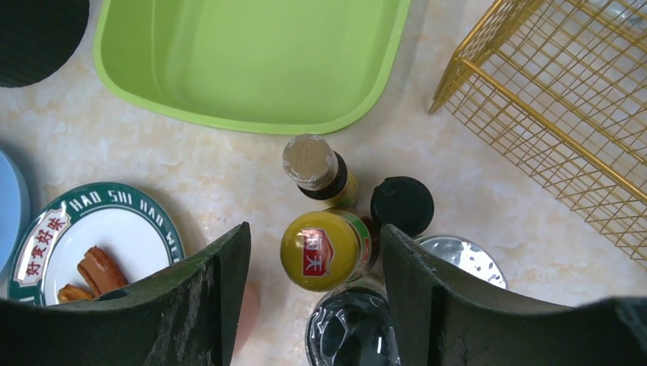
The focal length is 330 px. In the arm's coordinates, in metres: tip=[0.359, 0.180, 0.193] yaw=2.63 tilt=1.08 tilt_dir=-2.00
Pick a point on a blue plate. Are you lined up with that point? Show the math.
Blue plate: pixel (14, 194)
Spot straight below the gripper: (314, 230)
Offset right in the picture ≈ -0.372 m
Offset up in the picture ≈ 0.055 m
Picture right, in the arm's axes = (cos(yaw), sin(yaw)) = (cos(2.63), sin(2.63)) = (-0.872, 0.490)
Picture up, in the arm's axes = (-sin(yaw), cos(yaw)) = (-0.490, -0.872)
Move = offset right × picture right + offset up × picture up = -0.372 × (-0.872, 0.490) + 0.055 × (-0.490, -0.872) = (0.297, -0.230) m
New position = tip + move = (0.359, 0.180) + (0.297, -0.230) = (0.656, -0.050) m
Distance to move = √(0.297² + (-0.230)²) = 0.376 m
Lined up (within 0.02 m)? 0.376 ≥ 0.02, so no
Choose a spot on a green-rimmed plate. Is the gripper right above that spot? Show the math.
Green-rimmed plate: pixel (104, 215)
Spot straight below the gripper: (314, 230)
Offset right in the picture ≈ -0.262 m
Offset up in the picture ≈ 0.031 m
Picture right, in the arm's axes = (cos(yaw), sin(yaw)) = (cos(2.63), sin(2.63)) = (-0.872, 0.490)
Picture up, in the arm's axes = (-sin(yaw), cos(yaw)) = (-0.490, -0.872)
Move = offset right × picture right + offset up × picture up = -0.262 × (-0.872, 0.490) + 0.031 × (-0.490, -0.872) = (0.213, -0.155) m
New position = tip + move = (0.359, 0.180) + (0.213, -0.155) = (0.572, 0.025) m
Distance to move = √(0.213² + (-0.155)²) = 0.263 m
Lined up (within 0.02 m)? 0.263 ≥ 0.02, so no
